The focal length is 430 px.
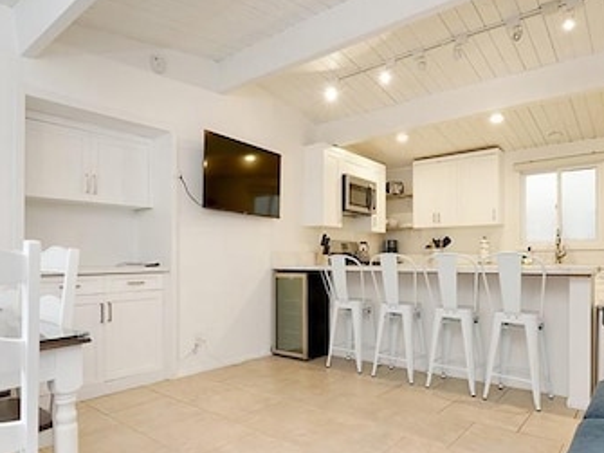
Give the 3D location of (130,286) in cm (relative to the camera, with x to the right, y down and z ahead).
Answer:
(-134, 48, 335)

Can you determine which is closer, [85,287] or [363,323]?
[85,287]

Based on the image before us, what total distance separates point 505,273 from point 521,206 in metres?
2.89

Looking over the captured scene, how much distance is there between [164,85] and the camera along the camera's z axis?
12.1ft

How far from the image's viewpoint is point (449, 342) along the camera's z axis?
3.67 meters

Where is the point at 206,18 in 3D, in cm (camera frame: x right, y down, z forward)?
(-71, -152, 332)

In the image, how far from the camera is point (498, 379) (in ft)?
11.1

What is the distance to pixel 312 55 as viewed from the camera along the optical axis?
3.29 m

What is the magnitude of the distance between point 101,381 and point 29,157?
5.63ft

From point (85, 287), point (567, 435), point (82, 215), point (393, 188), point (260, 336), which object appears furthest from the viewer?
point (393, 188)

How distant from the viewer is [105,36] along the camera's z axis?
11.0 feet

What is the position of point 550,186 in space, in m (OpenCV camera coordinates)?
(3.02, -0.46, 5.34)

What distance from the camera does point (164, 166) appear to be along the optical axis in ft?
12.2

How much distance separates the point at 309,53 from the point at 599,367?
3.01 m

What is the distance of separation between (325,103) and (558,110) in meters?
2.36

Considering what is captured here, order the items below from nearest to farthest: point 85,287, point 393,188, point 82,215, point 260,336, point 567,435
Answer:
point 567,435
point 85,287
point 82,215
point 260,336
point 393,188

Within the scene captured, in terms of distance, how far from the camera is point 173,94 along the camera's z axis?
375 cm

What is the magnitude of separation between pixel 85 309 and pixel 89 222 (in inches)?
35.6

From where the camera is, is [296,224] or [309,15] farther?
[296,224]

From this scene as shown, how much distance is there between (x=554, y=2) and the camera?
2.97m

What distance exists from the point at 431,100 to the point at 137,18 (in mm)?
2696

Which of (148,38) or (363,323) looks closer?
(148,38)

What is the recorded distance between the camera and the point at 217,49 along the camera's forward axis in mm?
3797
